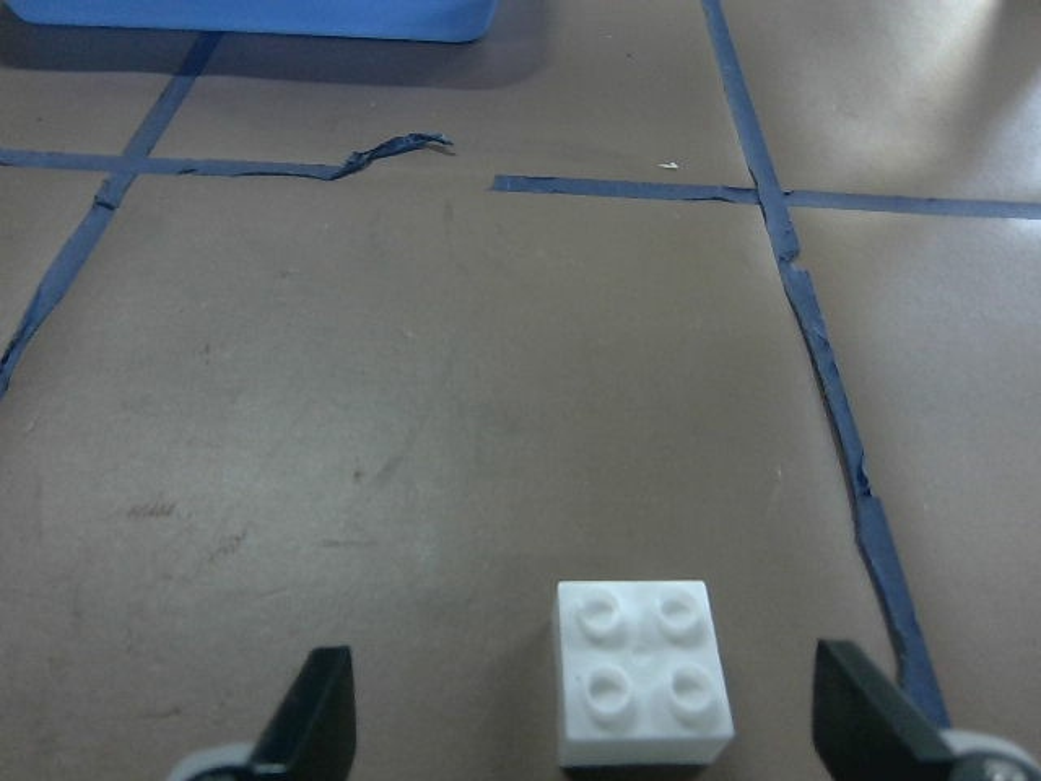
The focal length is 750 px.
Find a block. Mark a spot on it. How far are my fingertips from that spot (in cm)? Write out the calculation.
Where the fingertips would meet: pixel (581, 668), depth: about 16.0 cm
Block: pixel (641, 690), depth: about 14.3 cm
Ahead = object depth - fingertip depth = 14.3 - 16.0 = -1.7 cm
Right of the fingertips: about 1.0 cm
Down from the fingertips: about -0.2 cm
Total distance = sqrt(ahead^2 + right^2 + down^2) = sqrt((-1.7)^2 + 1.0^2 + (-0.2)^2) = 2.0 cm
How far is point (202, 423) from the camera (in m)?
0.206
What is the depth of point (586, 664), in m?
0.146
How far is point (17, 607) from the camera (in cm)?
17.1
